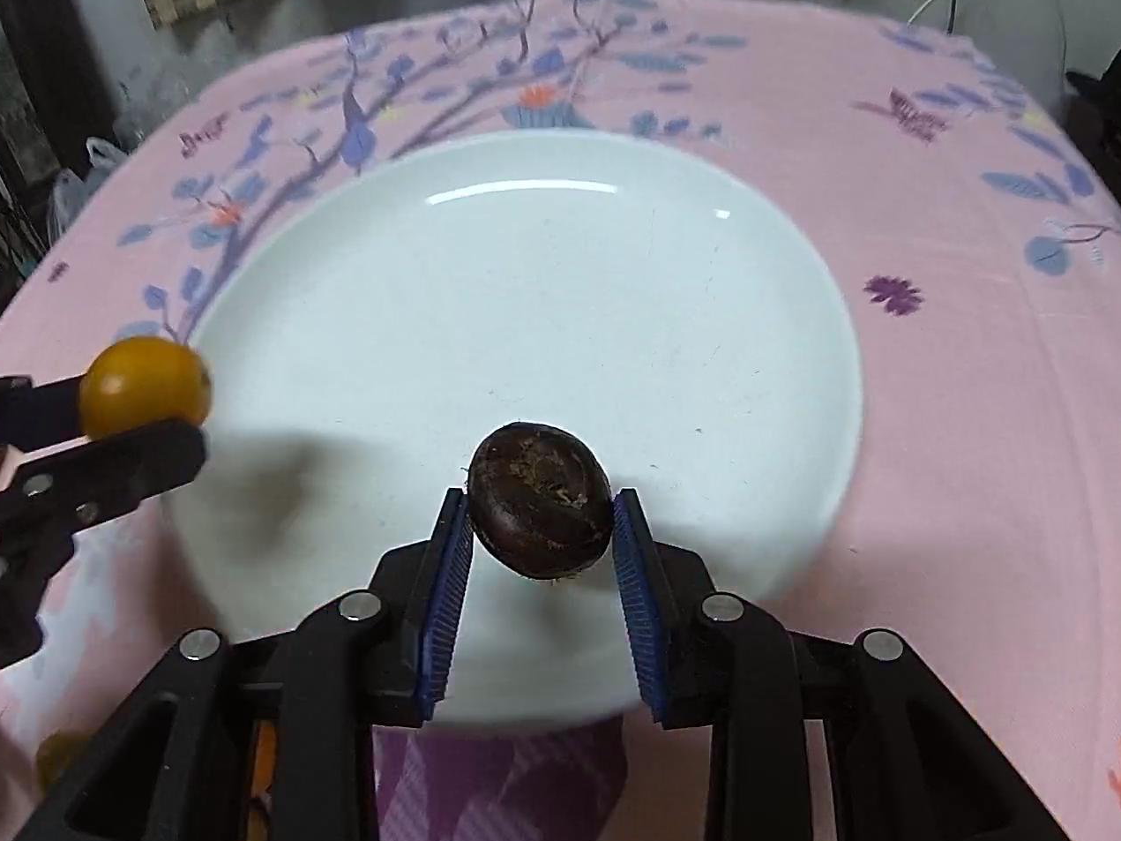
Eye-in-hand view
If an object sitting exactly at the photo's centre swapped places with the orange fruit at (135, 382), which way would that object move, right or left?
Left
If the orange fruit at (135, 382) and the dark brown wrinkled fruit at (537, 490) were both pushed rightward across the camera's view, which of the dark brown wrinkled fruit at (537, 490) or the orange fruit at (135, 382) would be in the lead?
The dark brown wrinkled fruit
